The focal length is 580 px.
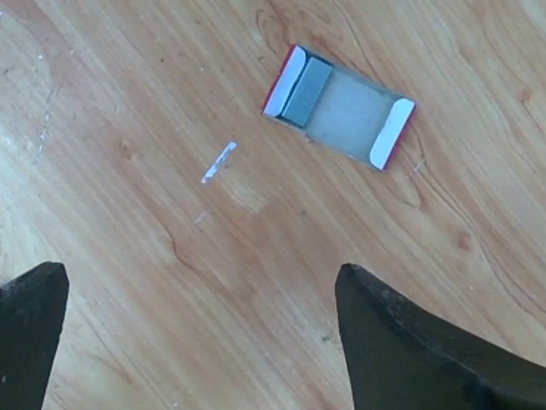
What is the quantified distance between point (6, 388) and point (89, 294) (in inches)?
7.38

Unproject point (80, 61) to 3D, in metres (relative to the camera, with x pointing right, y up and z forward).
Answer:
(-0.098, 0.073, 0.283)

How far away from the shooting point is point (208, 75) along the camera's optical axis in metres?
0.29

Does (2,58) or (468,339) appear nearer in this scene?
(468,339)

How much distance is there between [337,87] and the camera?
0.981ft

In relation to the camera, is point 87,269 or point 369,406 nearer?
point 369,406

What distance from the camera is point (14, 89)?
27.9cm

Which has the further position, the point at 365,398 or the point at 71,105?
the point at 71,105

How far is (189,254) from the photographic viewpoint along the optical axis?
294 millimetres

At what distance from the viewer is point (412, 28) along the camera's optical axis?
11.99 inches

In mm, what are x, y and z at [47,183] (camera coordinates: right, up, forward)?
(-114, 11, 283)

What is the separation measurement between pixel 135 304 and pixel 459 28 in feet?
0.73

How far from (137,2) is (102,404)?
0.21 metres

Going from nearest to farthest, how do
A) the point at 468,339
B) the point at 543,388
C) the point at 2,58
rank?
the point at 543,388 → the point at 468,339 → the point at 2,58

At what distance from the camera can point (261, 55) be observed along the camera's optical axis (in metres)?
0.29

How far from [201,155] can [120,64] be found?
0.06 meters

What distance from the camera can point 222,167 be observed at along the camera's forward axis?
0.29m

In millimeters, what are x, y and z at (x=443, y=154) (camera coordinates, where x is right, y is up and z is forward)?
(89, 27, 309)

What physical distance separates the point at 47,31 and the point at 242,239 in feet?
0.47

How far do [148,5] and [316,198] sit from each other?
131mm

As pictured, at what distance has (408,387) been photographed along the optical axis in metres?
0.10

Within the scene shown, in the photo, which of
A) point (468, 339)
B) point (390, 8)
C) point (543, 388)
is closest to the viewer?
point (543, 388)

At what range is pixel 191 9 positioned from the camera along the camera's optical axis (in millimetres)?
289
